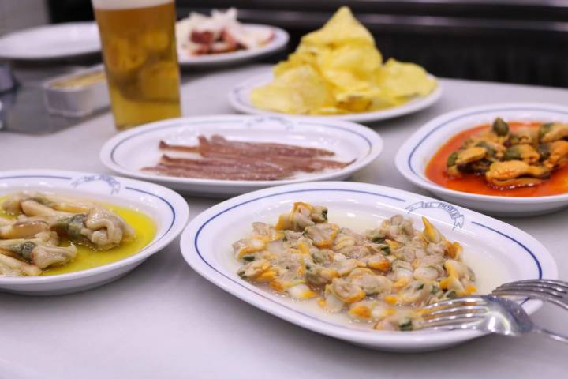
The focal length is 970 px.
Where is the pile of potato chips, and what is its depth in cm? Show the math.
Position in the image: (341, 74)
Edge pixels: (251, 93), (434, 79)
Size in pixels = sqrt((434 - 251)**2 + (93 - 79)**2) = 184 px
True size ~ 17.4 cm
Depth = focal length * true size / size in pixels = 970 * 17.4 / 184 = 91.7 cm
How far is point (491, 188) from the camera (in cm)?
70.6
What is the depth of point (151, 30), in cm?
85.0
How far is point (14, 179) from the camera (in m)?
0.739
